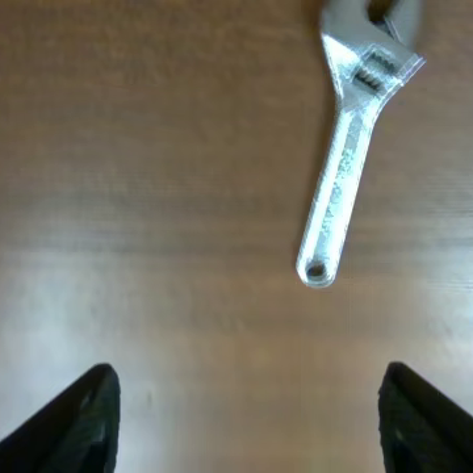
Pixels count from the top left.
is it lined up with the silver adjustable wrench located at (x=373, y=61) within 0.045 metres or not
no

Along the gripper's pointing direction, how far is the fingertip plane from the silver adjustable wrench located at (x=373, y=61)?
Around 11.4 centimetres forward.

